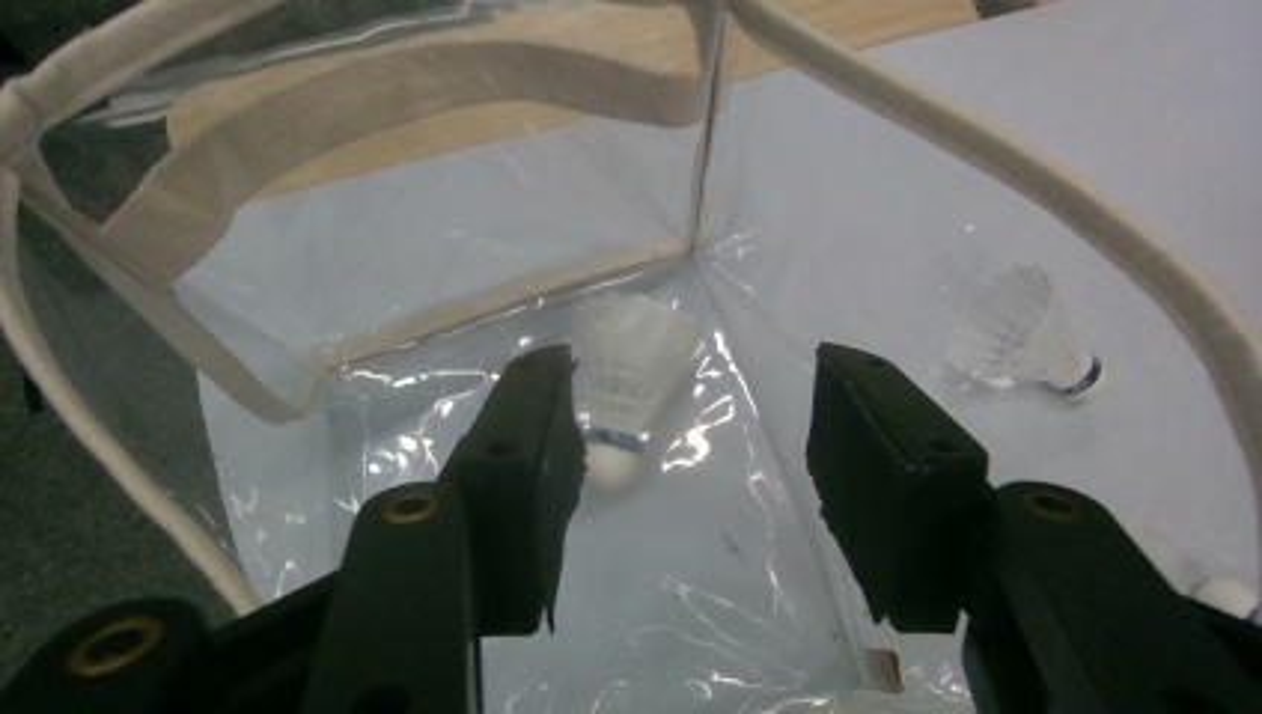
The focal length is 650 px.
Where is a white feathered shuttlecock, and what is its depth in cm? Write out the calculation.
Pixel: (1013, 340)
Edges: (1022, 378), (1045, 274)
Apparent span = sqrt((1045 - 1022)^2 + (378 - 274)^2) = 107 px
Real span ≈ 5.2 cm
Distance = focal length * real span / apparent span = 650 * 5.2 / 107 = 31.6 cm
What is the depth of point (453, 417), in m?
0.318
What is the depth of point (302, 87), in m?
0.183
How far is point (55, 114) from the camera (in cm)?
13.6
